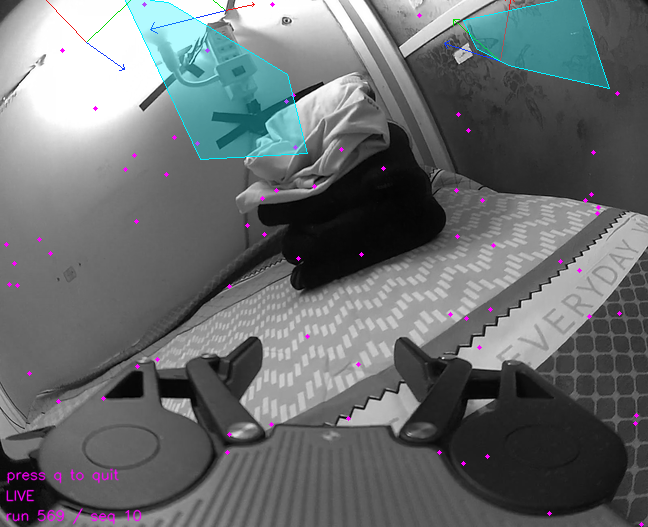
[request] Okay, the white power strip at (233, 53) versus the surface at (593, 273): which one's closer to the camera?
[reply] surface at (593, 273)
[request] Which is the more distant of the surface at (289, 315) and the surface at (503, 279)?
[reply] surface at (289, 315)
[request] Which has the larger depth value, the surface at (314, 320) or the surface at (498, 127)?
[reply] surface at (498, 127)
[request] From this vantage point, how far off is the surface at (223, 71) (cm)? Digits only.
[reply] 40.4
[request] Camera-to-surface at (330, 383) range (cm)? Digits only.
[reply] 18.4
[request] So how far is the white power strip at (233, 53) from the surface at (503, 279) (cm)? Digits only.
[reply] 55.2
